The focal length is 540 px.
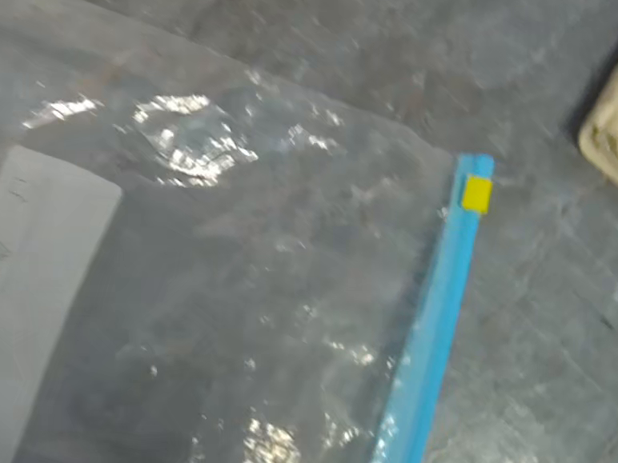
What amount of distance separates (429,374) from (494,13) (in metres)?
0.157

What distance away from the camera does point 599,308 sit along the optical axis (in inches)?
9.63

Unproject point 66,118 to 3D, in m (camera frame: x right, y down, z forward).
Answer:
(-0.104, -0.045, 0.217)

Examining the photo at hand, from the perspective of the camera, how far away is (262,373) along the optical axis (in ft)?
0.681

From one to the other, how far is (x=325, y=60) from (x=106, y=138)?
0.332ft

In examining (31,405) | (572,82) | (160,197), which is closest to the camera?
(31,405)

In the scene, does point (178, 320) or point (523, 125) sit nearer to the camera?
point (178, 320)

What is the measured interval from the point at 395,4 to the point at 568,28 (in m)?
0.079

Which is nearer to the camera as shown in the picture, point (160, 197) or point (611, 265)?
point (160, 197)

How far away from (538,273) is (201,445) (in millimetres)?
151

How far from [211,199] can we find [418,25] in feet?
0.397

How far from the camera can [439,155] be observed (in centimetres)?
24.8

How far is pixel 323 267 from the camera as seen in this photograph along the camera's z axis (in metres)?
0.224

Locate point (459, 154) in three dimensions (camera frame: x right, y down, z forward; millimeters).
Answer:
(60, -30, 249)

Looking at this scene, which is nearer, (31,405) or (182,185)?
(31,405)

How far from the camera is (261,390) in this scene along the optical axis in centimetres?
20.6

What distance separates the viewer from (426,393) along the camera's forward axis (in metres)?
0.219

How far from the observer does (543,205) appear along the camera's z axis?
25.2 cm

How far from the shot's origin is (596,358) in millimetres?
238

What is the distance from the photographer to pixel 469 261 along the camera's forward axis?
23.5cm

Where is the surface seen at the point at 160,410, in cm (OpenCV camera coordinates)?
(-5.7, 6.4, 19.6)

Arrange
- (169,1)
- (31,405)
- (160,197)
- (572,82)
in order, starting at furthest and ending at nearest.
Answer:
1. (572,82)
2. (169,1)
3. (160,197)
4. (31,405)

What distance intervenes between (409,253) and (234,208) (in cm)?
7.3
